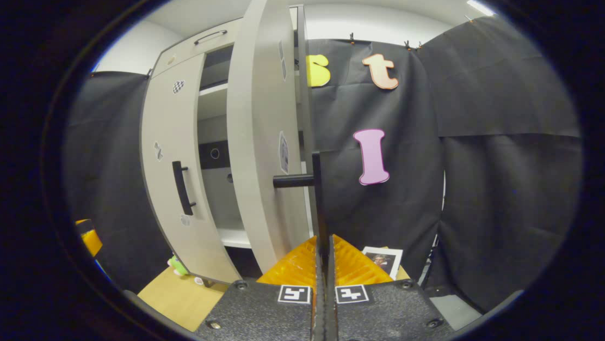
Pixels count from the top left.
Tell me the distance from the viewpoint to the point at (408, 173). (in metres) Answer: 0.696 m from the camera.
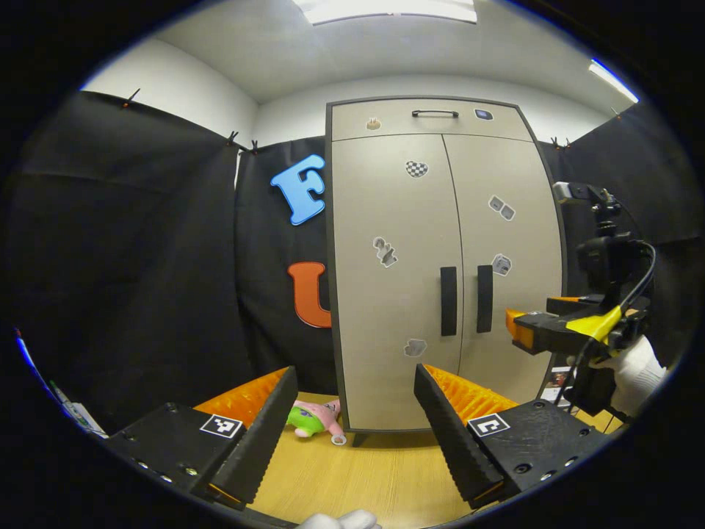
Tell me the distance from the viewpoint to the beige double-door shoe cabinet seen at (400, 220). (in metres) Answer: 0.440 m from the camera.
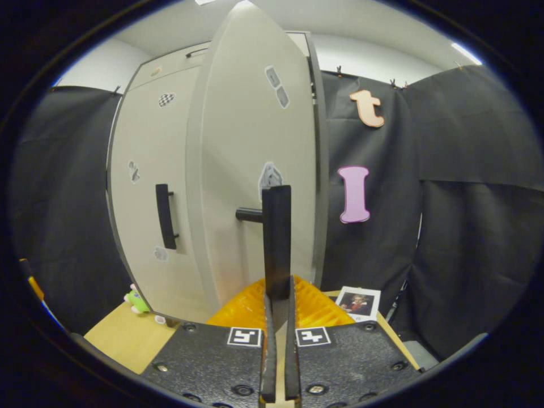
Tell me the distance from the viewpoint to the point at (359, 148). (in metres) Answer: 0.711 m from the camera.
